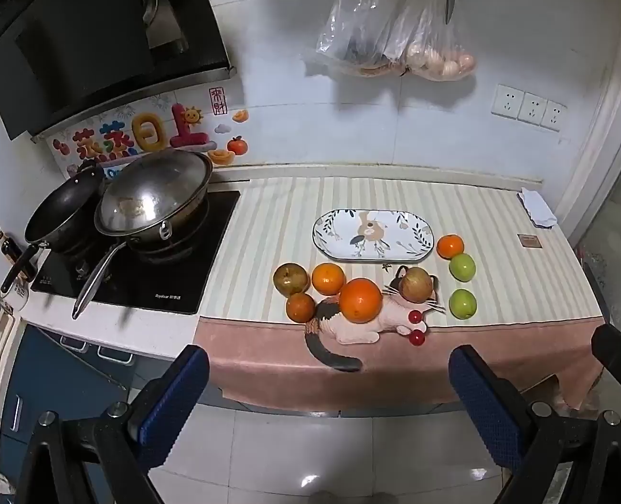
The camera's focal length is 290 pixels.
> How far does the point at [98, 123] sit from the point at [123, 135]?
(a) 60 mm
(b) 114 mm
b
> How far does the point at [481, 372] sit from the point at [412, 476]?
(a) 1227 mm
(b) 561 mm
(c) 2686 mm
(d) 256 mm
a
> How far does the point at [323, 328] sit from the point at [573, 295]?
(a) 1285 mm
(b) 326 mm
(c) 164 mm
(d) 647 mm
d
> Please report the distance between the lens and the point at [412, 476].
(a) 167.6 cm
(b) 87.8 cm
b
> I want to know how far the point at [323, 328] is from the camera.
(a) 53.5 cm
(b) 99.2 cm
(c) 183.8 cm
a
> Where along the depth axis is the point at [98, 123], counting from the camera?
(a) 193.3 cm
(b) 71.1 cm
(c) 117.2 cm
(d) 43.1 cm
b
